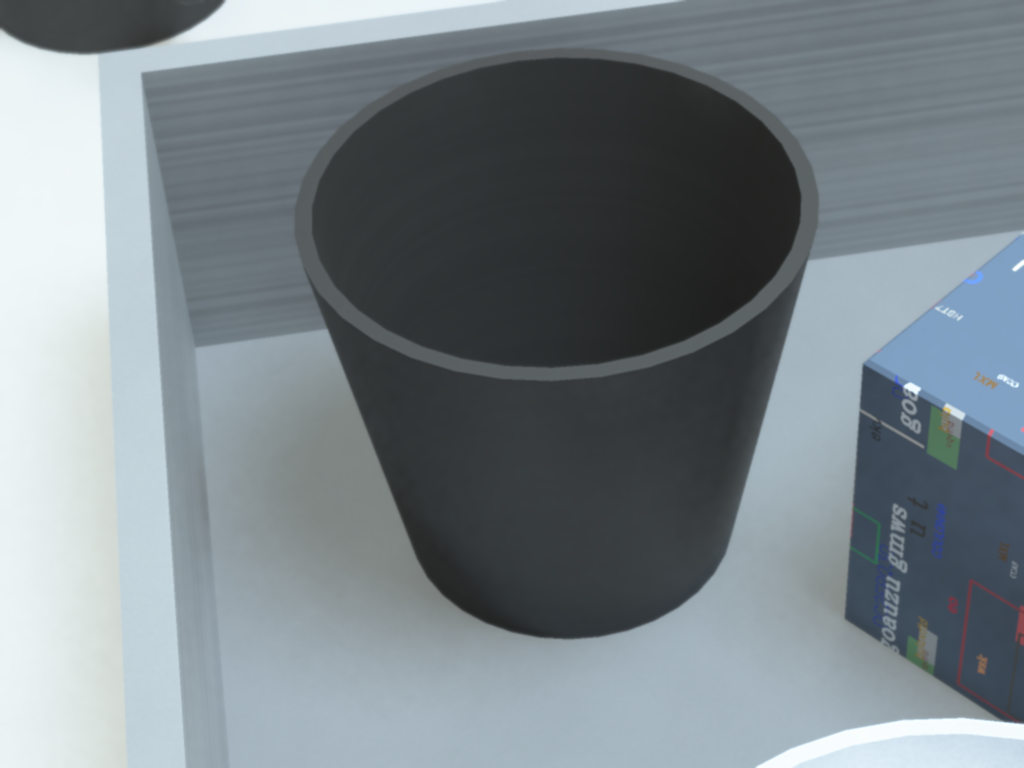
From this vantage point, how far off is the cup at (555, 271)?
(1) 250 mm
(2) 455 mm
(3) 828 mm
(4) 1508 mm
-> 2
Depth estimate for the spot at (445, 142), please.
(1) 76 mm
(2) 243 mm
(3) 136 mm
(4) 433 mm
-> 4
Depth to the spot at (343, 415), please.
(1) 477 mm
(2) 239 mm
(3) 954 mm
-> 1
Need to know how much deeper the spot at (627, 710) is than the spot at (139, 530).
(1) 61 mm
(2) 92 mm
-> 1
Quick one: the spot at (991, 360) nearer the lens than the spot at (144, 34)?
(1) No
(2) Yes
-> 2
